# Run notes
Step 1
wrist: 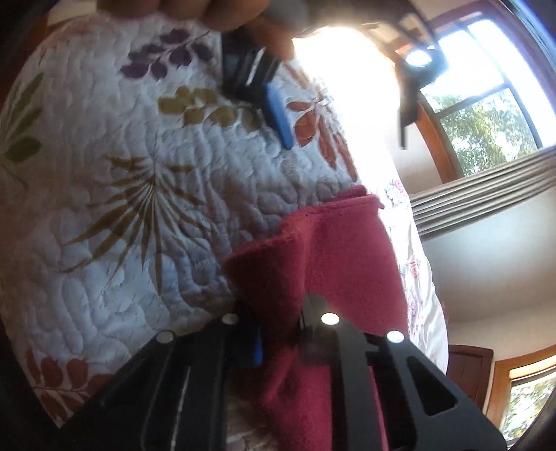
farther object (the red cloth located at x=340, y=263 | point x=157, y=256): red cloth located at x=340, y=263
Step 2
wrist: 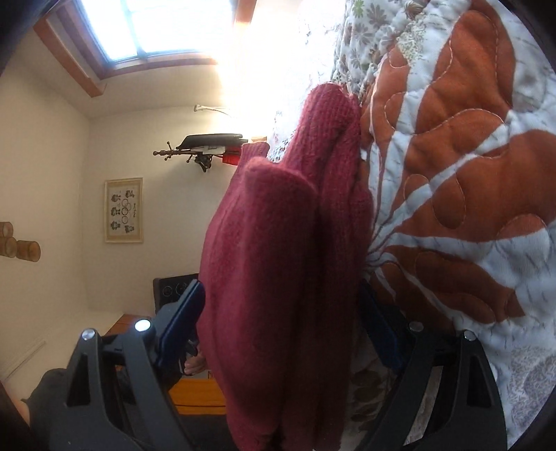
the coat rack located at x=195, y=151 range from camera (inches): 91.0
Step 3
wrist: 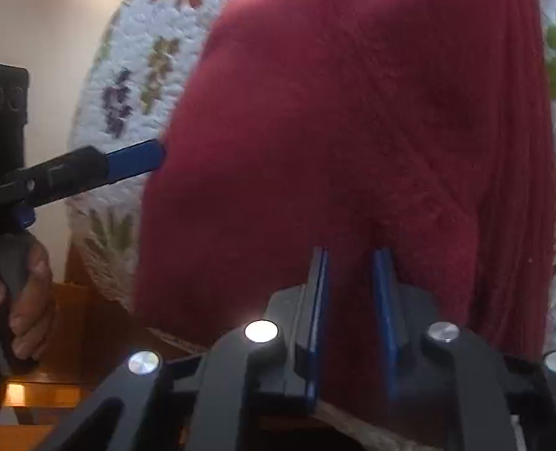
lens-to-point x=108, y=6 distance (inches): 81.9
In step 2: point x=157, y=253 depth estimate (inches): 101.7
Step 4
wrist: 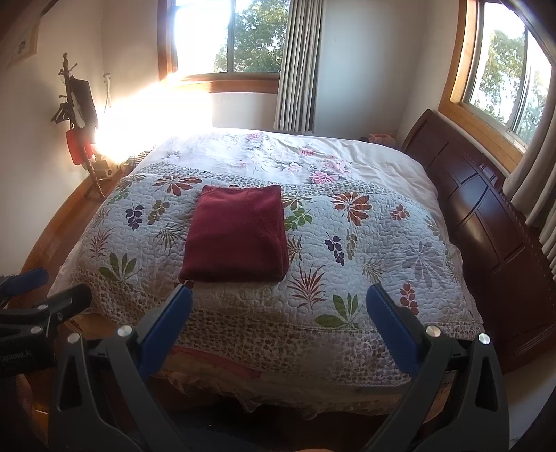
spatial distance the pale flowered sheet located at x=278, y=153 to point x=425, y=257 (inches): 42.2
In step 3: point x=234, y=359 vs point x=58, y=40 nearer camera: point x=234, y=359
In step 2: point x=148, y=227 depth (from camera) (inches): 100.1
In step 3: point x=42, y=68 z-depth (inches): 76.2
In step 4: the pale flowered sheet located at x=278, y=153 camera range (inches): 52.4
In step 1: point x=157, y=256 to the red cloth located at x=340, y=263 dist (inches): 5.6
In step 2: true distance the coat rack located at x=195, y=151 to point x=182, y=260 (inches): 57.2
